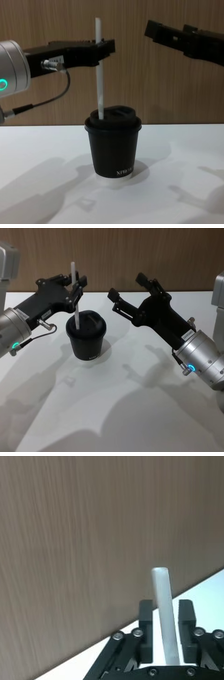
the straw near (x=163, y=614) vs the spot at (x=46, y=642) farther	spot at (x=46, y=642)
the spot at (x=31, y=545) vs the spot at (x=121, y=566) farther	spot at (x=121, y=566)
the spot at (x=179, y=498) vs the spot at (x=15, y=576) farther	spot at (x=179, y=498)
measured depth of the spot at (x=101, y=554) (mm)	421
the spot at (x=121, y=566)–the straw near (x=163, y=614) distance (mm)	296
